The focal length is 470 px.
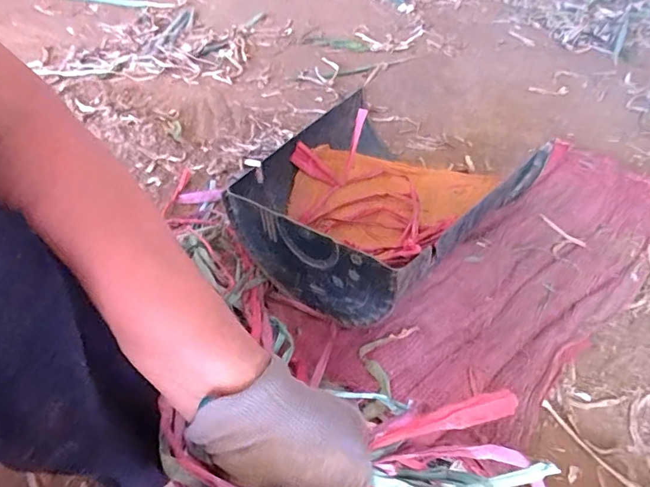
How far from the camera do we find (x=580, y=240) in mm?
775

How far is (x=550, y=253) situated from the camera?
2.424ft

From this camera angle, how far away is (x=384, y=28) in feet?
4.935

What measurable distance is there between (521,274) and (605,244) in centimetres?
17.7

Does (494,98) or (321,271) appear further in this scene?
(494,98)

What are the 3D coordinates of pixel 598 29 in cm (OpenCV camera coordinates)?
(82.4, -64.4, 141.1)

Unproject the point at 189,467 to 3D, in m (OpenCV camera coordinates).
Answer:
(-0.076, 0.125, 0.260)

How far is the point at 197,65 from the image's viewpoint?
1251 mm

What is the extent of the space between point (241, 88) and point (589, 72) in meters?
0.928

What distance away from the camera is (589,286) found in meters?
0.700

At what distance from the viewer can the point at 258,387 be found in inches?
9.64

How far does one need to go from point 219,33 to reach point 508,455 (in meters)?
1.480

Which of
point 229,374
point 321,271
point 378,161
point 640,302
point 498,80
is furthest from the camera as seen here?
point 498,80

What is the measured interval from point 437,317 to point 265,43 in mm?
1098

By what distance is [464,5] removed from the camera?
1777mm

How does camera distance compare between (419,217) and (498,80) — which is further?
(498,80)

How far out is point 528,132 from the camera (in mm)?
1063

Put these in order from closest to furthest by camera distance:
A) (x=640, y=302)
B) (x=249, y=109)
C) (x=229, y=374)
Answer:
(x=229, y=374) → (x=640, y=302) → (x=249, y=109)

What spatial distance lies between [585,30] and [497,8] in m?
0.361

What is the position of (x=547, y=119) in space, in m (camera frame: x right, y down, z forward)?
(0.521, -0.291, 1.094)

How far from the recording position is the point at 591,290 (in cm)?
69.5

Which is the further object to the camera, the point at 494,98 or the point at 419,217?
the point at 494,98

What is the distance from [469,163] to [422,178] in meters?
0.148
